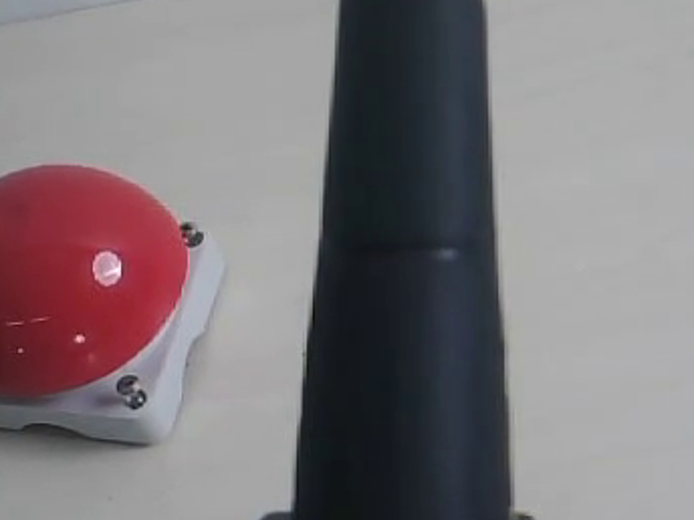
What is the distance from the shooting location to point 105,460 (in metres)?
0.356

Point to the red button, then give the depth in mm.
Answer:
(59, 283), 329 mm

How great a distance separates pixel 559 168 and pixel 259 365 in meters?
0.143

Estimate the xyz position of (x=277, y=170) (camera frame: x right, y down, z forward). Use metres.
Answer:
(-0.029, -0.038, 0.427)

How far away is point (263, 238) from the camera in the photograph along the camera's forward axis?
40.5 cm

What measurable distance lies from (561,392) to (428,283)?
25.8 centimetres

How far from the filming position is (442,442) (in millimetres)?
85

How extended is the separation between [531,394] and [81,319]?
15.3 cm

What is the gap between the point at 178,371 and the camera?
359 millimetres

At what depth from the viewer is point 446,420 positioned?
3.39 inches

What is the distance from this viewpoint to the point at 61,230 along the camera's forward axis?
33.4 cm

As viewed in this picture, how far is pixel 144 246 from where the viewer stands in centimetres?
34.7

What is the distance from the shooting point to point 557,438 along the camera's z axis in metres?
0.327

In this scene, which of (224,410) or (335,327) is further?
(224,410)

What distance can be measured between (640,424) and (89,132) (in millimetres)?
278

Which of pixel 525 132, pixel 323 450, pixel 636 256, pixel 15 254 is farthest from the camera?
pixel 525 132

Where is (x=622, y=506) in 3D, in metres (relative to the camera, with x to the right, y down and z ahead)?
(0.087, 0.078, 0.309)

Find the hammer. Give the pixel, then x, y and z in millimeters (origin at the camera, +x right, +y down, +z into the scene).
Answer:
[408, 323], at (6, 6, 90)

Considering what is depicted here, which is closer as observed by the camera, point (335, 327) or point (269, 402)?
point (335, 327)
